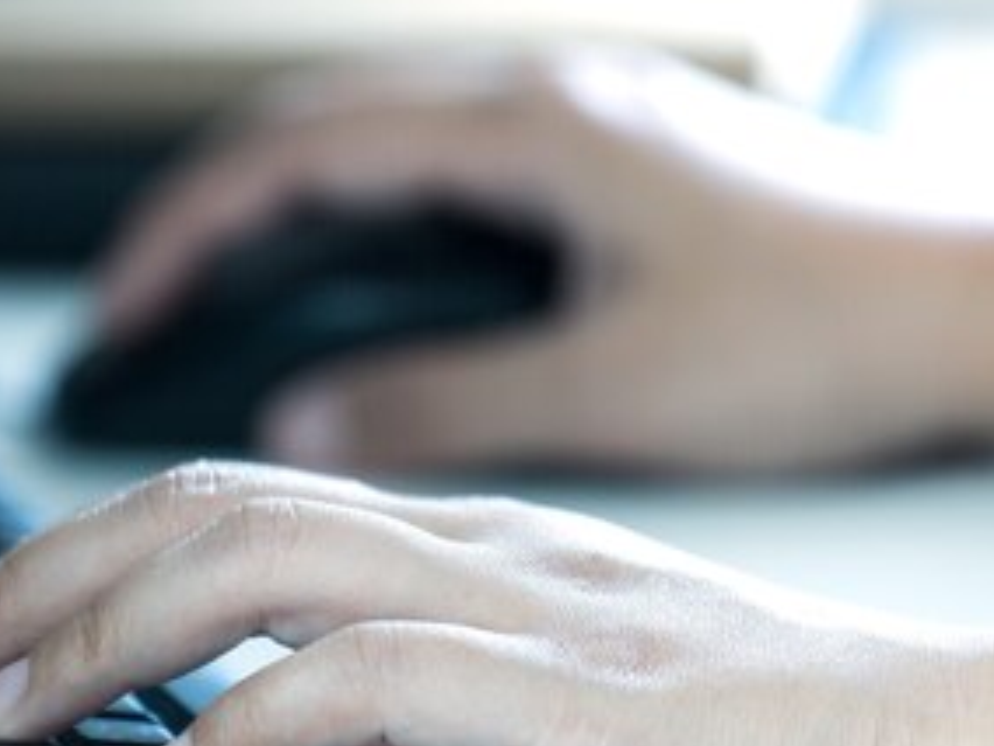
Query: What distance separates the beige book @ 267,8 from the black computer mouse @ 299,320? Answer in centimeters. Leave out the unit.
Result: 12.2
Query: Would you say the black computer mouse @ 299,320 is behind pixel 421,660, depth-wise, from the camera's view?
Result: Yes.
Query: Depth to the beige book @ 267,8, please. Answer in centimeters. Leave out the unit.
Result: 89.4
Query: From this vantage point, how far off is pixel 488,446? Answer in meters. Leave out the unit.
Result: 0.776
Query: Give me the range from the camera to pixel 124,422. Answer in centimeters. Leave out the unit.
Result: 78.4
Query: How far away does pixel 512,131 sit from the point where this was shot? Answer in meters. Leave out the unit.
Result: 0.796
